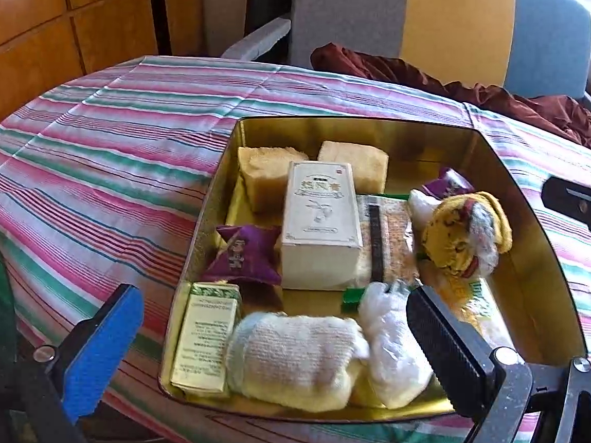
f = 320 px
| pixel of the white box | (320, 224) |
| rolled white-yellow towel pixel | (297, 358) |
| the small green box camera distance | 171 mm. |
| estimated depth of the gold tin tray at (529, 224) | 209 mm. |
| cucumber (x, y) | Cucumber not found. |
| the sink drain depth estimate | No sink drain in this image. |
